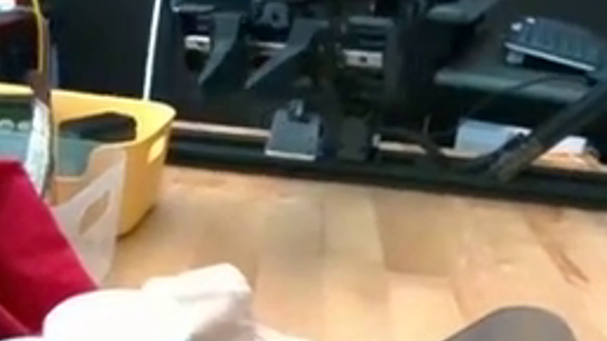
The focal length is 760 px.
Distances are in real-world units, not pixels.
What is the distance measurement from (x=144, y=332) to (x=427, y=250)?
445 millimetres

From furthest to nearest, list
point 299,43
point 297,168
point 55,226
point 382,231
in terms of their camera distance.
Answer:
point 297,168 > point 382,231 > point 299,43 > point 55,226

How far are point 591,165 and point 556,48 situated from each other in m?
0.409

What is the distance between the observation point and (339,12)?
603 mm

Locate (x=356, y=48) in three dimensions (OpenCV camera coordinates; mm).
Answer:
(39, -90, 587)

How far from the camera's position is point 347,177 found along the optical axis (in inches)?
31.63

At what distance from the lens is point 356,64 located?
1.937ft

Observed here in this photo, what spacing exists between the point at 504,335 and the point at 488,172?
48.0cm

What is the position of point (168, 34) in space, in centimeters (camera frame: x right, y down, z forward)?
(-22.1, -21.9, 125.7)

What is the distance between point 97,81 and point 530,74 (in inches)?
103.32

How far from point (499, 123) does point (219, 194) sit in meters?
0.532

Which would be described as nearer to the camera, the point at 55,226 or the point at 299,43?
the point at 55,226

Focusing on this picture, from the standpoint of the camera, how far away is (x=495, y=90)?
1.096 metres

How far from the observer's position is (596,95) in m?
0.769

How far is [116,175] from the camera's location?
508 millimetres

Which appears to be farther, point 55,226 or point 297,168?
point 297,168

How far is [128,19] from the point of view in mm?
3348

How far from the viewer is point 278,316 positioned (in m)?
0.500

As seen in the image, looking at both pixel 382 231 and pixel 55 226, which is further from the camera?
pixel 382 231

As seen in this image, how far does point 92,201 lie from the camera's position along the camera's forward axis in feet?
1.532

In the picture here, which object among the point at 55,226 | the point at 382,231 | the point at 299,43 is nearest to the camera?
the point at 55,226

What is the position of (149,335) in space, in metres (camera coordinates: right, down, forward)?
(-0.047, 0.050, 0.225)

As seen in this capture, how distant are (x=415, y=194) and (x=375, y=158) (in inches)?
2.40
